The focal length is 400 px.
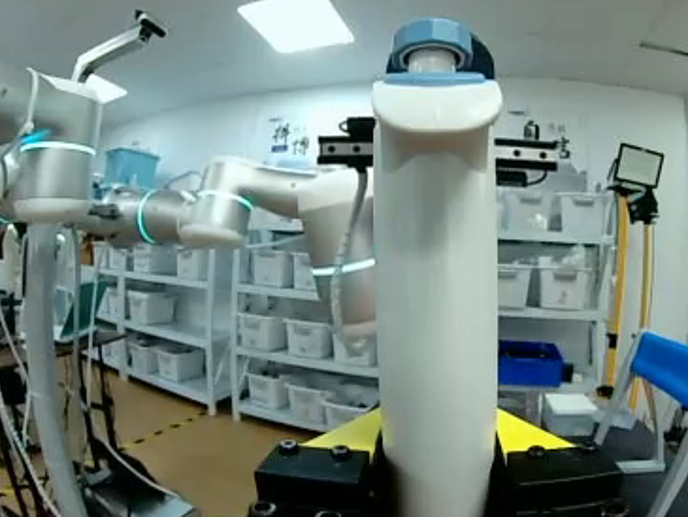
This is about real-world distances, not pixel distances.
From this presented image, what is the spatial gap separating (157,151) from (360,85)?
2332 mm

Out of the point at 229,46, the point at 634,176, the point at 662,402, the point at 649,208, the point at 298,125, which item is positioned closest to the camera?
the point at 634,176

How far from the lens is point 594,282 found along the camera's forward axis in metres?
2.17

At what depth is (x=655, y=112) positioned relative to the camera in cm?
213.3

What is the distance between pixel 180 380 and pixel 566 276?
9.602 feet

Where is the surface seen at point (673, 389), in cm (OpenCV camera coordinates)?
(39.3, 16.6, 34.3)

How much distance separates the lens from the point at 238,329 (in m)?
2.70

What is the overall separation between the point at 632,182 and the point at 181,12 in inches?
114.64

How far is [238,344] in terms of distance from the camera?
8.809ft

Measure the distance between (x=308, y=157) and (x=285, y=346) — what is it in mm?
1468

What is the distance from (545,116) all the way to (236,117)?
2.66 metres

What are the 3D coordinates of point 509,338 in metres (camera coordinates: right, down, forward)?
(1.092, 0.541, 2.452)

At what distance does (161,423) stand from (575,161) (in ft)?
11.20

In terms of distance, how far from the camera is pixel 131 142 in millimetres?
4101

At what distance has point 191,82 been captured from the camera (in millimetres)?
3214

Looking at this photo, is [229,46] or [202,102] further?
[202,102]

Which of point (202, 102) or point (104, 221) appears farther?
point (202, 102)

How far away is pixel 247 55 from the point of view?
2751 mm

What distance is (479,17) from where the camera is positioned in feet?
6.43

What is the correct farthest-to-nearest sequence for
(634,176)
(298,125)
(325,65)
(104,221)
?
1. (298,125)
2. (325,65)
3. (634,176)
4. (104,221)

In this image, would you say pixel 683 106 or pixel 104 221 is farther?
pixel 683 106

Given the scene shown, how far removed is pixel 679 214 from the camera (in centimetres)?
203.7

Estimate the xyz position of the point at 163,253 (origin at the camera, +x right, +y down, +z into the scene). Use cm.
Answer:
(-159.3, -4.7, 321.6)
